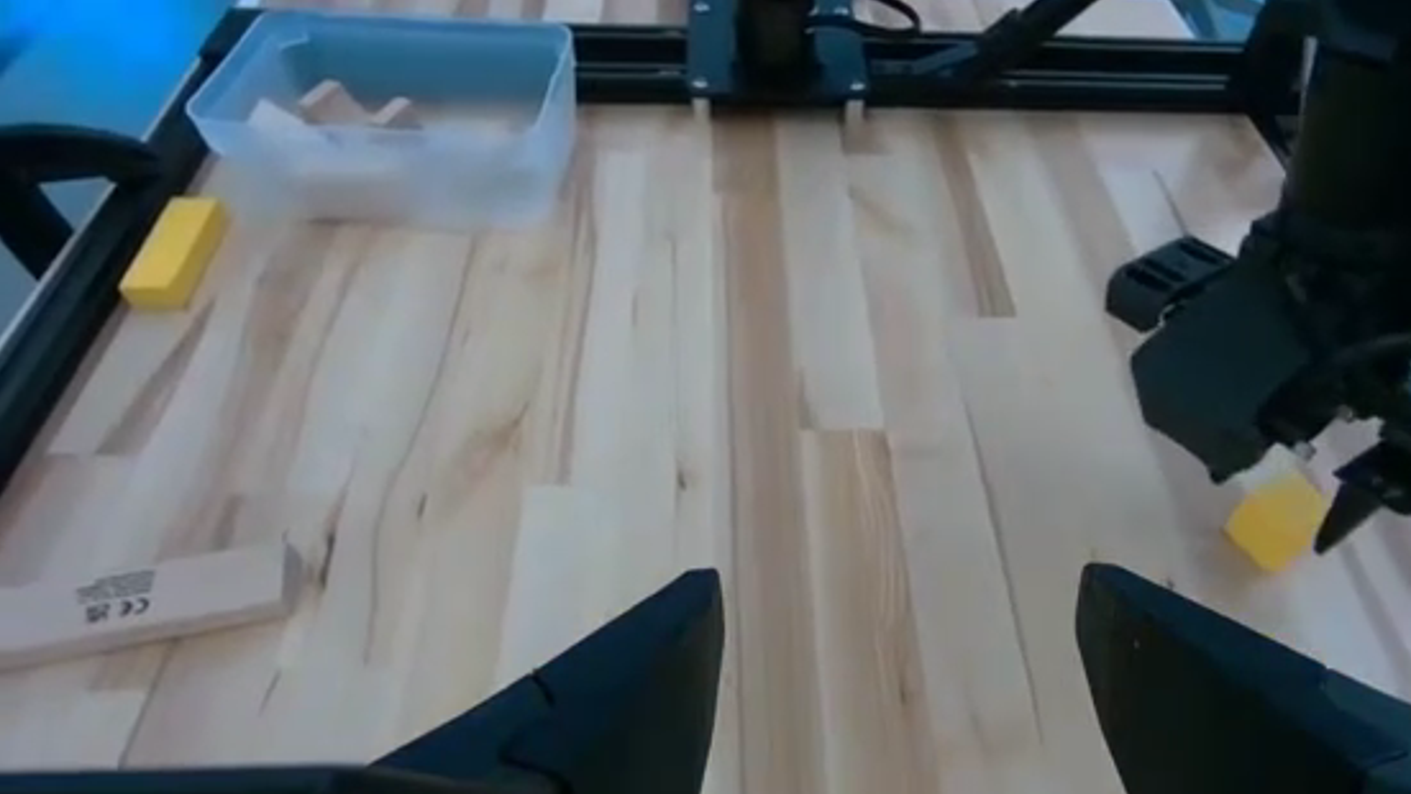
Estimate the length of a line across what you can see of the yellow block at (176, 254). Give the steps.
Real size ≈ 3.3 cm
Opposite edges: (148, 238), (204, 270)
Size in the image = √((204 - 148)² + (270 - 238)²) = 64 px
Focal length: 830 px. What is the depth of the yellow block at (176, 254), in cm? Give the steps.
Depth = focal length · real size / size in the image = 830 · 3.3 / 64 = 42.8 cm
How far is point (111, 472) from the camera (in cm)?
37.6
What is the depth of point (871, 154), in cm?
56.4
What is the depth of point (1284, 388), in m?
0.267
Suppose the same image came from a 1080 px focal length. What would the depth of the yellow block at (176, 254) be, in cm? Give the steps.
Depth = focal length · real size / size in the image = 1080 · 3.3 / 64 = 55.7 cm
